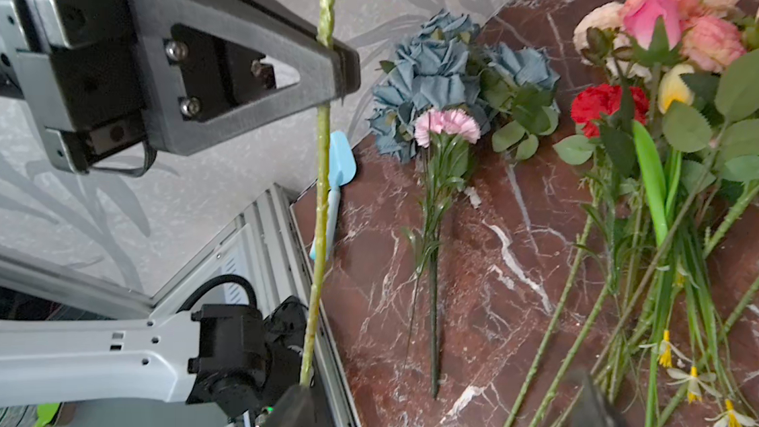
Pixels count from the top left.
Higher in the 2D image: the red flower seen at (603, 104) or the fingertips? The red flower seen at (603, 104).
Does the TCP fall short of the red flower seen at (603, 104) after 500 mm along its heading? No.
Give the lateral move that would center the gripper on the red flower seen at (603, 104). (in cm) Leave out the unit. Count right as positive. +15
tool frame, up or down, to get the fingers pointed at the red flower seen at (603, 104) down
